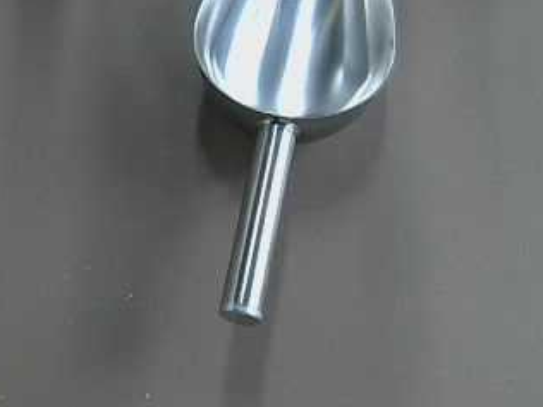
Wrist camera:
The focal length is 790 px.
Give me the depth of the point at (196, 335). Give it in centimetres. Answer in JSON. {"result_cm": 38.4}
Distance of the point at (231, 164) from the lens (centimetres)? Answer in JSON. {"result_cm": 41.2}
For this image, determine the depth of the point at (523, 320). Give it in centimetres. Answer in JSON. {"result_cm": 39.9}
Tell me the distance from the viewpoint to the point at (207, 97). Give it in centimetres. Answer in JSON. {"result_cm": 42.2}
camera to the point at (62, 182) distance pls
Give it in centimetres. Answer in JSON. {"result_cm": 40.2}
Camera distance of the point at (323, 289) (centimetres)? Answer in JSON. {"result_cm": 39.5}
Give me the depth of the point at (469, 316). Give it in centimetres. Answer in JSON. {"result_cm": 39.7}
